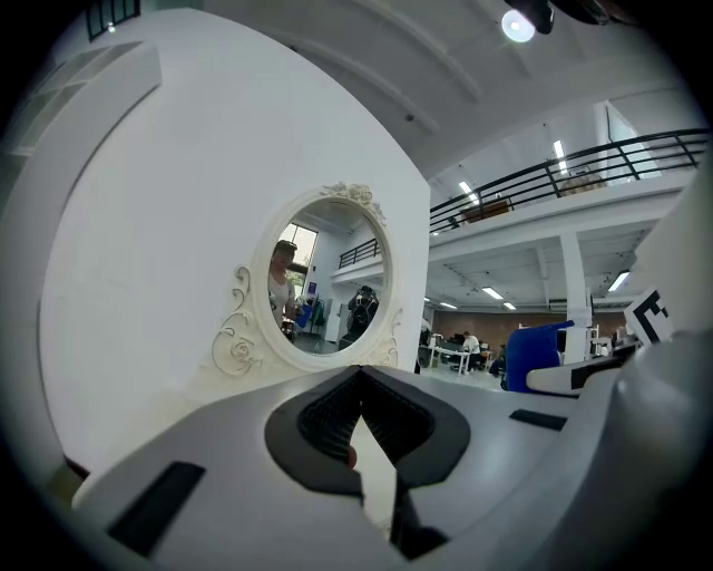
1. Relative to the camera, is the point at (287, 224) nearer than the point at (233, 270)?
No
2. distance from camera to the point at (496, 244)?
202.7 cm
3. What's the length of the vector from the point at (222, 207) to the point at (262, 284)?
25.3 cm
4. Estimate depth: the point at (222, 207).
37.4 cm
